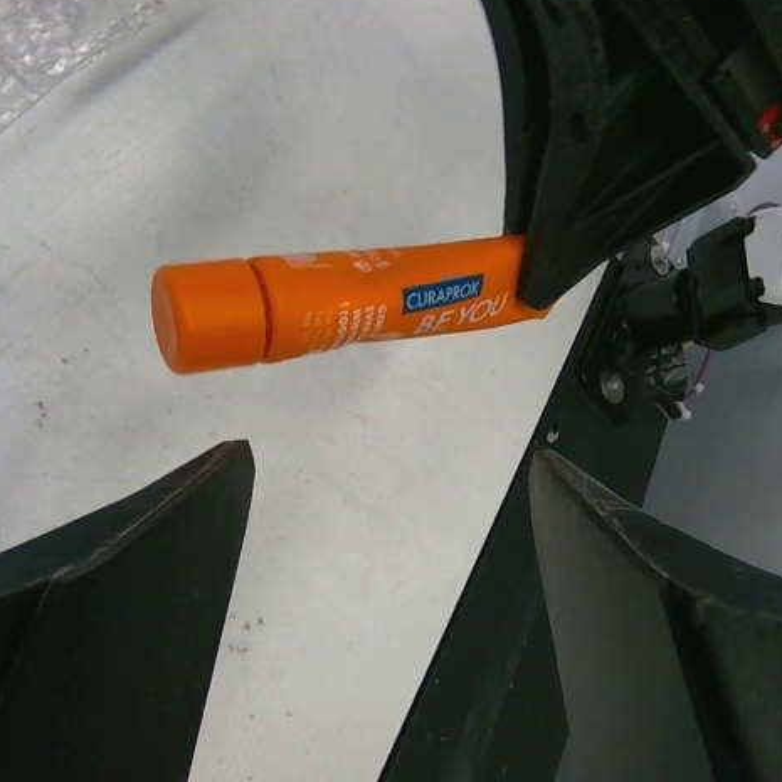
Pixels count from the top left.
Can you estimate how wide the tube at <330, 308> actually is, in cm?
Roughly 2.5 centimeters.
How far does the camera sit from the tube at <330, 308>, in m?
It's about 0.175 meters away.
